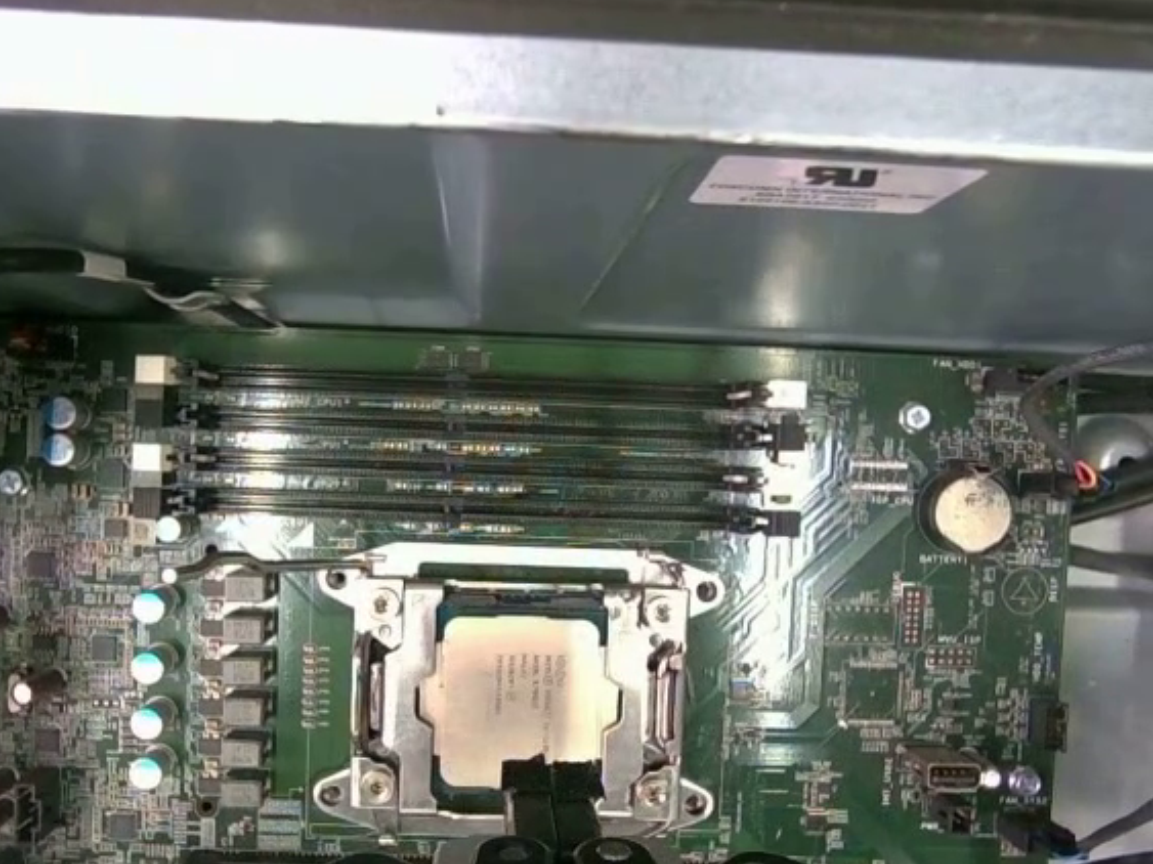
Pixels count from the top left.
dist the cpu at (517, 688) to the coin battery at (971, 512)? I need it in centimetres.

12.5 cm

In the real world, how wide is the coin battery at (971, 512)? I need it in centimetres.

2.3 cm

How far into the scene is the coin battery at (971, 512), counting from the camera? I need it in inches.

8.1 in

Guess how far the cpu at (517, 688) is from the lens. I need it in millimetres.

203 mm

